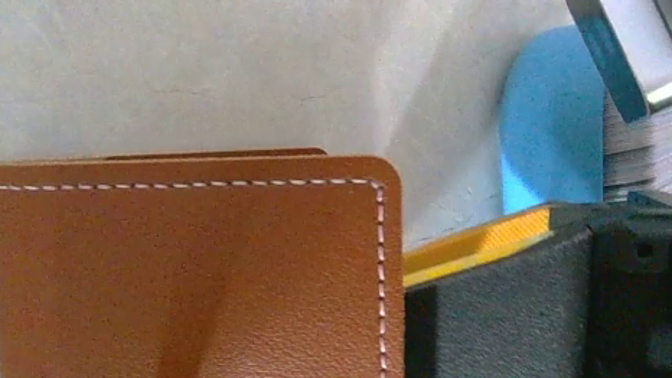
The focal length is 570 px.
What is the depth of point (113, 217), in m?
0.086
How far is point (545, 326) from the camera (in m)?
0.093
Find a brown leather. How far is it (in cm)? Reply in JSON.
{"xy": [218, 297], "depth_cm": 8.7}
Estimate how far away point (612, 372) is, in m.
0.095
